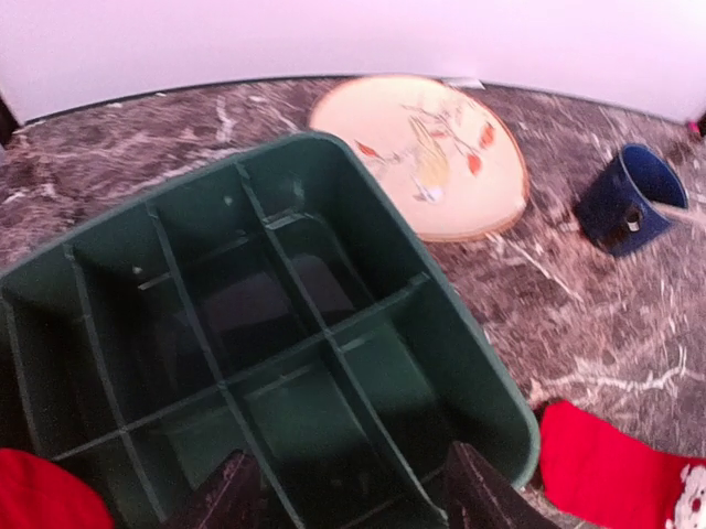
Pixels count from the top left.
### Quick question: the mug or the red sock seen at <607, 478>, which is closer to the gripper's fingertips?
red sock

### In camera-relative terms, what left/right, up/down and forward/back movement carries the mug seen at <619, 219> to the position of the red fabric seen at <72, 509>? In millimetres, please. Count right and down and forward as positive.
-377, 162, -143

